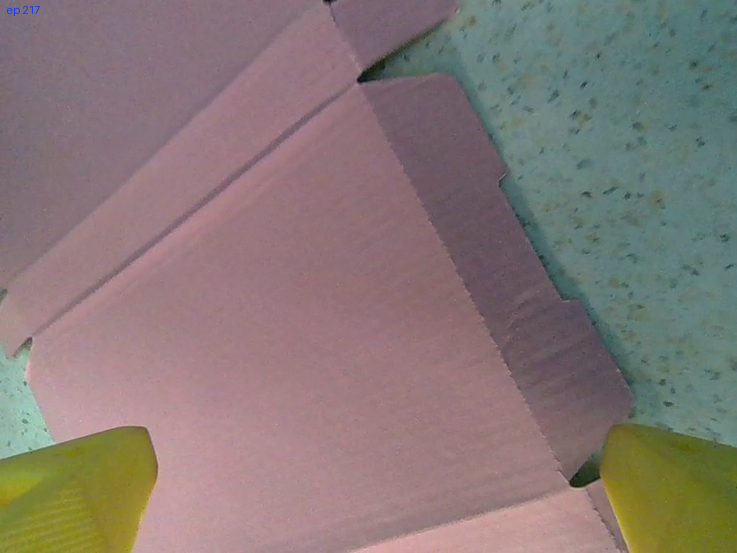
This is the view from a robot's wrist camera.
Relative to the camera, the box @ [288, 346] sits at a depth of 0.161 m.
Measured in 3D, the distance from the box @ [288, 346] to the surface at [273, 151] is 0.069 m.
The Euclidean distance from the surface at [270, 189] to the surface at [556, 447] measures 0.124 m.
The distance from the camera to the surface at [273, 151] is 0.157 m.
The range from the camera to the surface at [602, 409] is 0.124 m.
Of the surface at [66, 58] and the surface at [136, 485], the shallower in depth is the surface at [136, 485].
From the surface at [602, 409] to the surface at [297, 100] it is 0.134 m.
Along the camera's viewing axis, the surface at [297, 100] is 0.152 m out.
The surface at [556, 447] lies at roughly 0.129 m from the camera.
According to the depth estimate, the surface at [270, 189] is 0.159 m from the camera.
